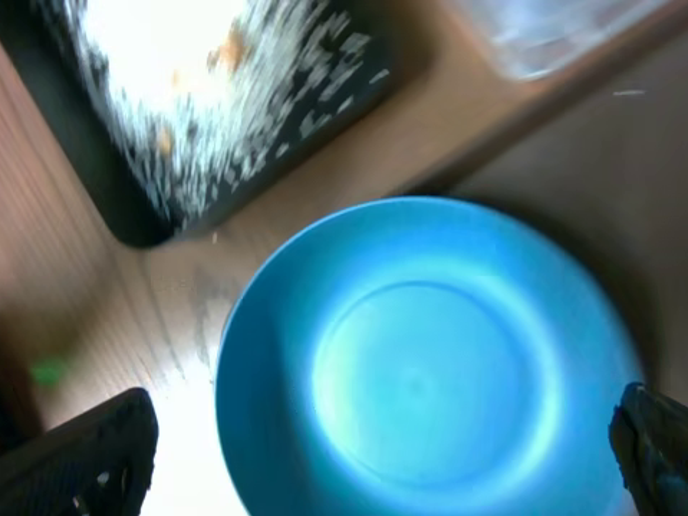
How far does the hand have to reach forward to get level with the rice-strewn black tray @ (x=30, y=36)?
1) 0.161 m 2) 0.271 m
2
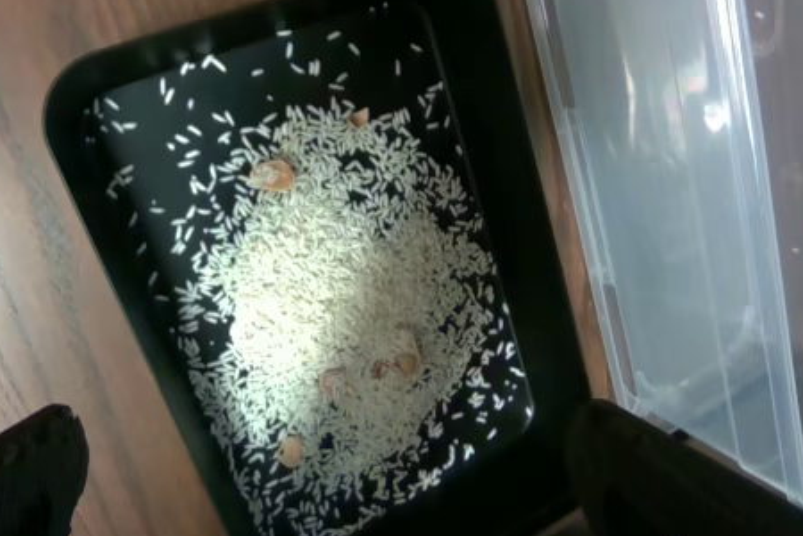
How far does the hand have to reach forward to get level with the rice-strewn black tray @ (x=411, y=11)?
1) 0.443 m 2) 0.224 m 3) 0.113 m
2
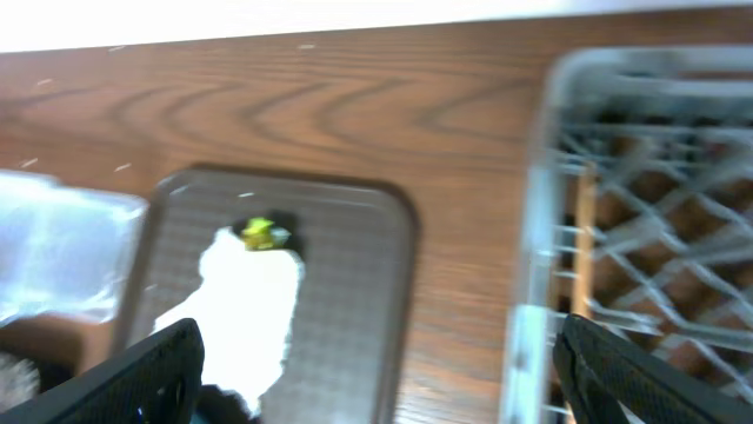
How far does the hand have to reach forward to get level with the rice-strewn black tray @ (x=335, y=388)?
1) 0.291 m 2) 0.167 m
2
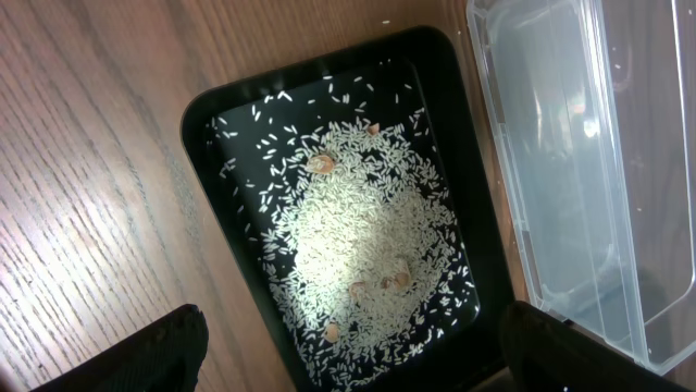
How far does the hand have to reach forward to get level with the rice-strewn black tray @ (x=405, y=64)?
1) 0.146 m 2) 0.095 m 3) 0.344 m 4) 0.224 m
4
